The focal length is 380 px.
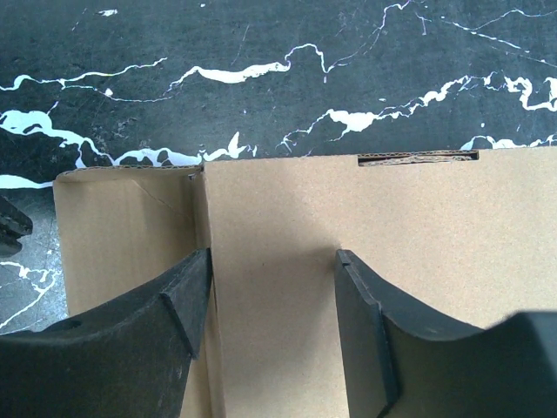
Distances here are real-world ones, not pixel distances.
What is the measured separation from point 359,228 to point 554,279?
102 millimetres

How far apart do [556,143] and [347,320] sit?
9.46 inches

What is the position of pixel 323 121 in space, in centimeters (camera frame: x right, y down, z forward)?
(2.5, -4.9, 21.0)

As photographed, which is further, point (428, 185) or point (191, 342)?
point (428, 185)

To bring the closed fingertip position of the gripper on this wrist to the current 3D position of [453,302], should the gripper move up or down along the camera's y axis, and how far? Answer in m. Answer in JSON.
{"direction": "down", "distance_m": 0.021}

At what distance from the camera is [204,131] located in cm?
19.4

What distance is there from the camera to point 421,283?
0.156 metres

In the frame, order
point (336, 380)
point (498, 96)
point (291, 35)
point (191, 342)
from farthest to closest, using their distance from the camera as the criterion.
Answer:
1. point (498, 96)
2. point (291, 35)
3. point (336, 380)
4. point (191, 342)

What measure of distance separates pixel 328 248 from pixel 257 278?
0.099 ft

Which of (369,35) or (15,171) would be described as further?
(369,35)

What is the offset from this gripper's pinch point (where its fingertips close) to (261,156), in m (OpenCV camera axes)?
(-0.006, -0.047, 0.053)

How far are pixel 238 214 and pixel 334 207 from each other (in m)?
0.037

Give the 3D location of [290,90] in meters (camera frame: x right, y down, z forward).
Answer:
(0.007, -0.064, 0.205)

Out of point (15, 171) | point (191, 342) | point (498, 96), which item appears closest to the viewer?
point (191, 342)

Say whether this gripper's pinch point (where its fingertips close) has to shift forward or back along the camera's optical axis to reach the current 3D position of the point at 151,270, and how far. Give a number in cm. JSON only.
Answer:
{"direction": "forward", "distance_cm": 2.9}

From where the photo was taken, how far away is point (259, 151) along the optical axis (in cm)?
20.2

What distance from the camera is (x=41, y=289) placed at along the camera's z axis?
0.180 metres

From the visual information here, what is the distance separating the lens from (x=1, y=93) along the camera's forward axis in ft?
0.563

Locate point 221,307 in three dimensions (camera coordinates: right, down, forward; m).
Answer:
(-0.021, 0.036, 0.139)

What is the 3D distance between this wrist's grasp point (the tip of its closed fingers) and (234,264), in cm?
1.7

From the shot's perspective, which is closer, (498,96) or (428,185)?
(428,185)

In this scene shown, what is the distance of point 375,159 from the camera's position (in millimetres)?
150

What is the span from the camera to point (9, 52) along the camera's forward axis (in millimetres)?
171

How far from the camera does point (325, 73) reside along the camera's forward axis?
209 millimetres

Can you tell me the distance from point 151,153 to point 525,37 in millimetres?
248

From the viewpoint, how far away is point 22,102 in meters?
0.174

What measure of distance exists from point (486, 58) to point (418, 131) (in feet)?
0.228
